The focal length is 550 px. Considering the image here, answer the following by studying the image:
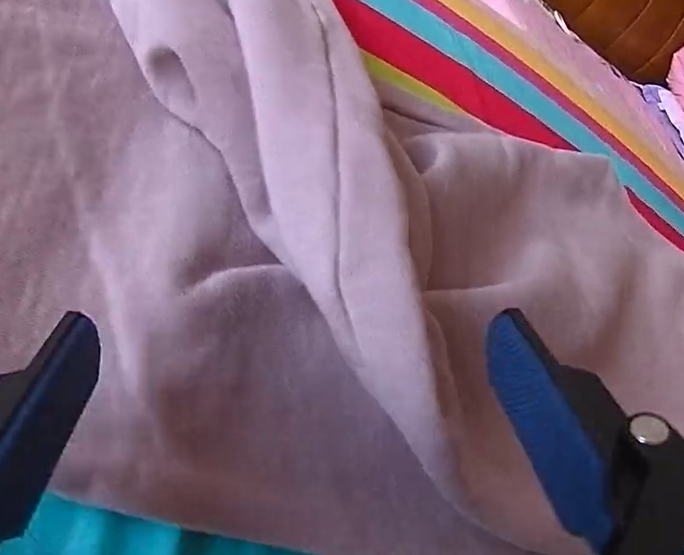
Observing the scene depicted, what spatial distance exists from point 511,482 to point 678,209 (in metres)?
0.541

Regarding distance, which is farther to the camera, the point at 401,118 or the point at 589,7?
the point at 589,7

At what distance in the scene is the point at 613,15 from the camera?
144.0cm

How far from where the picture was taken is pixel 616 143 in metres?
0.546

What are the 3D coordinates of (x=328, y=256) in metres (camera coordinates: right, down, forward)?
(-0.003, -0.005, 0.144)

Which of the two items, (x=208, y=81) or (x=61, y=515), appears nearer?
(x=61, y=515)

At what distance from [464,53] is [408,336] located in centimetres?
33.5

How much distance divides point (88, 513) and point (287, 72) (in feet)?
0.447

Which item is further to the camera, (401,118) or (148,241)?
(401,118)

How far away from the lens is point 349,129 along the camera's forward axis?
155mm

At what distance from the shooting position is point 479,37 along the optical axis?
0.450 metres

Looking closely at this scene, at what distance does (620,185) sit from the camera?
386 millimetres

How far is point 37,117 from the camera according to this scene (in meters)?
0.147

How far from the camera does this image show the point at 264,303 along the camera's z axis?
16.6 centimetres

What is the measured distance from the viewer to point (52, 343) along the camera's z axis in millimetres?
92

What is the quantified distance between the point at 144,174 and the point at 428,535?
14.8cm

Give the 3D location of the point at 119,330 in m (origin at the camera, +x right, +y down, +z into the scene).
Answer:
(-0.058, 0.015, 0.137)

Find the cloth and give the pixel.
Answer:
(260,85)
